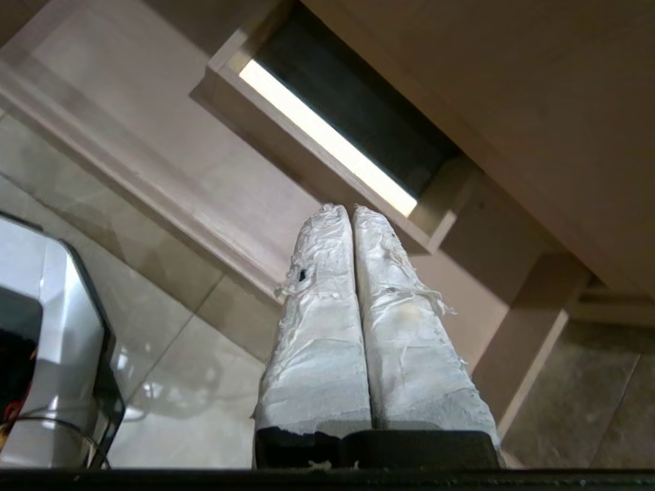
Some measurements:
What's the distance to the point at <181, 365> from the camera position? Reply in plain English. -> The range from the camera to the point at <181, 365> is 83.8 cm.
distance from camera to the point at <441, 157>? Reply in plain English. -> In camera coordinates, the point at <441, 157> has a depth of 83.0 cm.
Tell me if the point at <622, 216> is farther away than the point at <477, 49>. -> yes
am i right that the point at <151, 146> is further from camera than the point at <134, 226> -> no
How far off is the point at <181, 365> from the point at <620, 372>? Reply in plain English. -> A straight line from the point at <620, 372> to the point at <181, 365> would be 75.5 cm long.
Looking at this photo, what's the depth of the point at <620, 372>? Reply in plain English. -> The camera's distance to the point at <620, 372> comes out to 70.0 cm.
